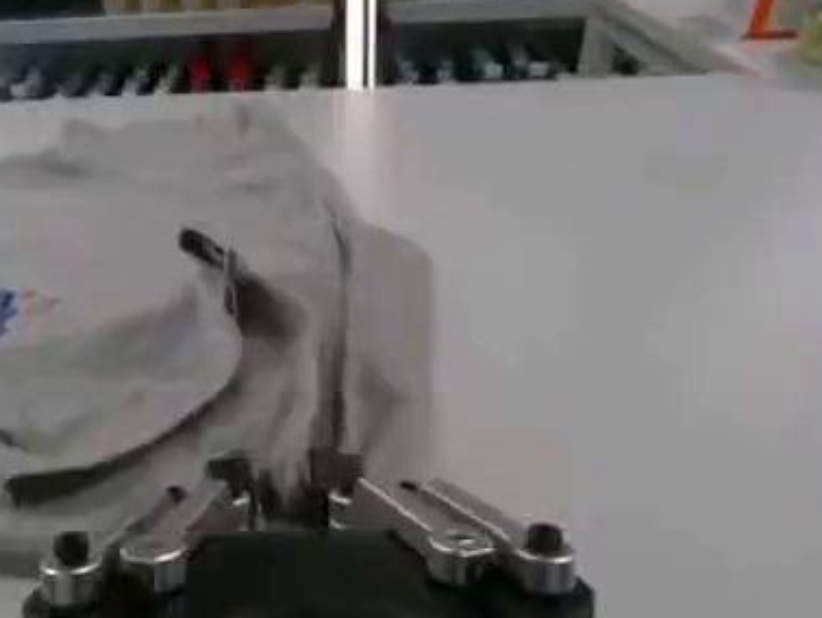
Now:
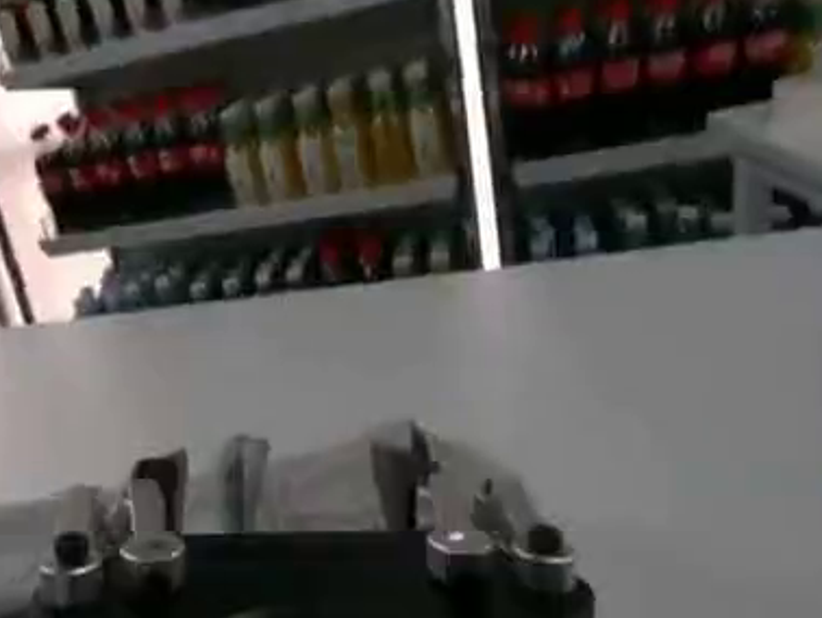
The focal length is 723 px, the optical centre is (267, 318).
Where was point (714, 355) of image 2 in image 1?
[572, 170]
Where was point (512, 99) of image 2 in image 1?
out of view
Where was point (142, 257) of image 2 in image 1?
out of view
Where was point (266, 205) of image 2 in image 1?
[136, 14]
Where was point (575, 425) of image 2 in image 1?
[460, 217]
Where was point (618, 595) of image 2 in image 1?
[496, 337]
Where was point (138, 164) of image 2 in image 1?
out of view
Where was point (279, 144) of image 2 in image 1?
out of view
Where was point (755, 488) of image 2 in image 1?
[600, 267]
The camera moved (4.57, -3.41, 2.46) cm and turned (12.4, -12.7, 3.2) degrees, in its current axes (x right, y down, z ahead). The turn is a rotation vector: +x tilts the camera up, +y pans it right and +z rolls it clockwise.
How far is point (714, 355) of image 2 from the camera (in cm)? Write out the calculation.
Match in image 1: (572, 170)
Lens distortion: small
With the camera's turn undone = (572, 170) rotated by (-12.4, 12.7, -3.2) degrees = (768, 297)
Parallax in y = 297 - 355 = -58 px
Pixels from centre = 297 - 318 = -21 px
Depth = (focal length * move down - pixels from centre * move ahead) / parallax = (723 * (-3.41) - (-21) * 2.46) / (-58) = (-2465.43 - (-51.66)) / (-58) = -2413.77 / (-58) = 41.6 cm
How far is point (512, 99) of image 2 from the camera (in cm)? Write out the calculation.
Match in image 1: out of view, so can't triangulate
Depth by eye ~ 123.7 cm
